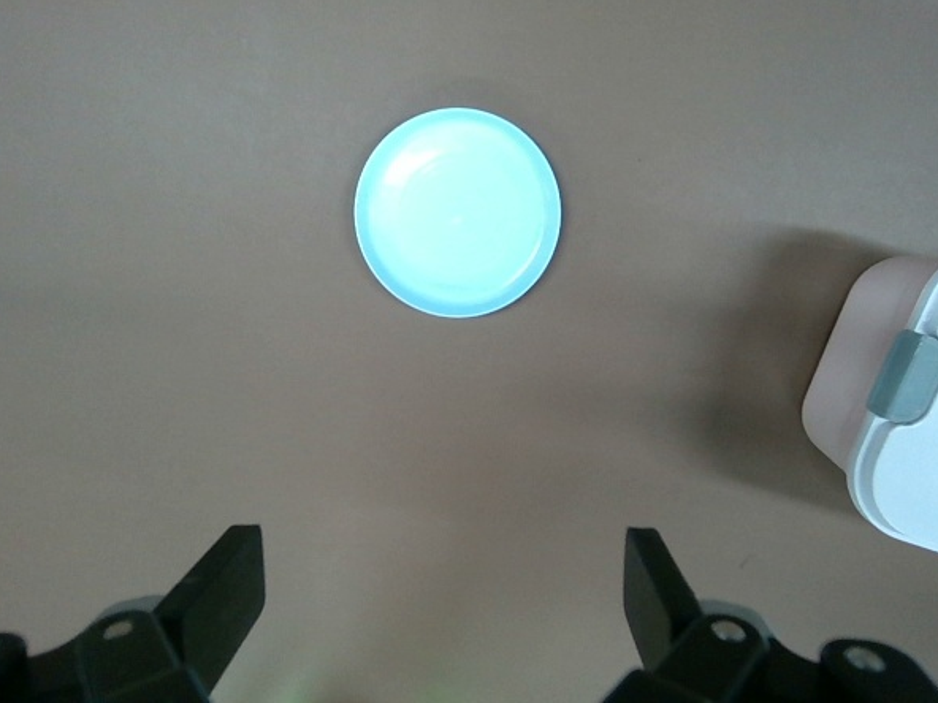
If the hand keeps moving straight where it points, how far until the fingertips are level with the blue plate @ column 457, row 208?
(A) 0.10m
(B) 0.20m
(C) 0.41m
C
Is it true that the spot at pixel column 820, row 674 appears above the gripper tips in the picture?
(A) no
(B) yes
A
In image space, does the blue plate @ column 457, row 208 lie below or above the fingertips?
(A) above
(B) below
A
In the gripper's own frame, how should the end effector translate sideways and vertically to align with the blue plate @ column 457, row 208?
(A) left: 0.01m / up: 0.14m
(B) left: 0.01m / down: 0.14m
A
